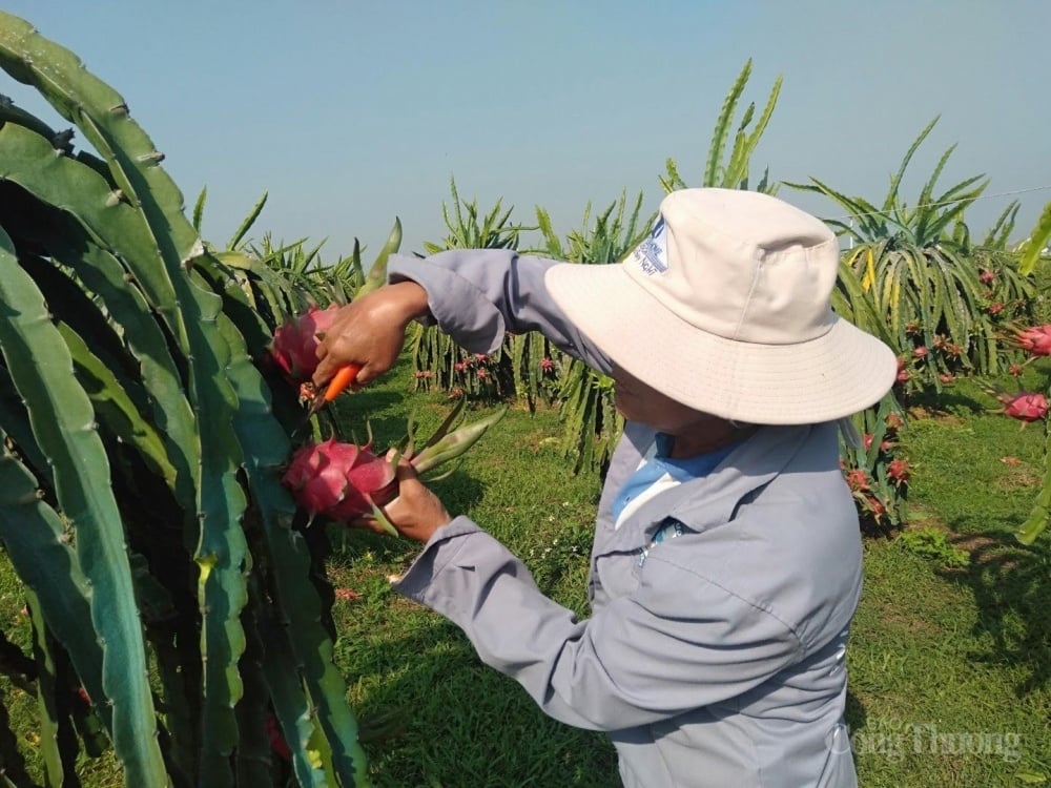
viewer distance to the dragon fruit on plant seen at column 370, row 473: 1114 mm
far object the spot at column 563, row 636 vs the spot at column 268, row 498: the spot at column 563, row 636
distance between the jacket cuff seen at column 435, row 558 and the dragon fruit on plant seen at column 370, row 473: 170 mm
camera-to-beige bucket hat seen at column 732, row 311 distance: 1181 mm
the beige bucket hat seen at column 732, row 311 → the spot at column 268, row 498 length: 504 mm
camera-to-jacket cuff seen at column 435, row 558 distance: 1240 mm
